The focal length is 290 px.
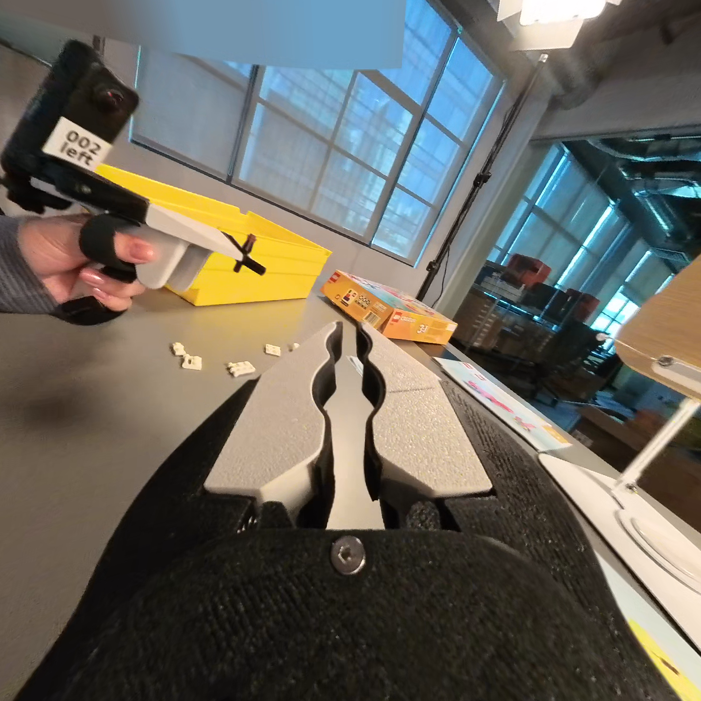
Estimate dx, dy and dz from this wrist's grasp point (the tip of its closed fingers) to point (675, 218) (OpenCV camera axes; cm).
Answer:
(450.1, -181.0, 392.2)

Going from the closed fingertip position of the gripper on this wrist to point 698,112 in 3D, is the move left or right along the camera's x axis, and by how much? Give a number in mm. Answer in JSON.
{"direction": "right", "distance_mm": 2425}

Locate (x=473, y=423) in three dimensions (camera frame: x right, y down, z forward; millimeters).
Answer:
(33, 20, 80)

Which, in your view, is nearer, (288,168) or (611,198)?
(288,168)

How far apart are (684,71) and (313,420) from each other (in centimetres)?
380.8

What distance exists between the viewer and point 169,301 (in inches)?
13.54

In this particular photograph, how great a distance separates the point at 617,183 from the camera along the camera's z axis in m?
3.988

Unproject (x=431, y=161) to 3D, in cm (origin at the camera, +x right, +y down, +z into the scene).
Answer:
(89.1, -208.1, 323.9)

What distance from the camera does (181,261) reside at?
24.6cm

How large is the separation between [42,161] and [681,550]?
0.641 meters

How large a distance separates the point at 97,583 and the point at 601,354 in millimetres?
5683

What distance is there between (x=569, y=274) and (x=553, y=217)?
3.976 feet

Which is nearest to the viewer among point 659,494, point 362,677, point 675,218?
point 362,677

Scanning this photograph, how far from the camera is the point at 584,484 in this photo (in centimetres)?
35.6

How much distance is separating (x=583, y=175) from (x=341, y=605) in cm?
574.2

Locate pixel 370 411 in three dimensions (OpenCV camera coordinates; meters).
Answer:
(0.021, 0.064, 0.308)

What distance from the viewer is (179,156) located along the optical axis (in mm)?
2390

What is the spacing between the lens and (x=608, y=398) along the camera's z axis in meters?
4.092

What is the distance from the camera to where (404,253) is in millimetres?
3653

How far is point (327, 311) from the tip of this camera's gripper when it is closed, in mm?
419

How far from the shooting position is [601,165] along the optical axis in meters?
3.779

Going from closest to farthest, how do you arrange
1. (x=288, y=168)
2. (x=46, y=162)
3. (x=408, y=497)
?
(x=408, y=497)
(x=46, y=162)
(x=288, y=168)

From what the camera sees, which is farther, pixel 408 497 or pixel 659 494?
pixel 659 494

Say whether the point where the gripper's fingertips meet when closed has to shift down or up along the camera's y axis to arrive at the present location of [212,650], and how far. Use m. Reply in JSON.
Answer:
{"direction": "down", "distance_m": 0.055}

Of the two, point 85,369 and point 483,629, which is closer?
point 483,629

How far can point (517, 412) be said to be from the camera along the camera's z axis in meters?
0.489

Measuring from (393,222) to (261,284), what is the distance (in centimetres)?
332.9
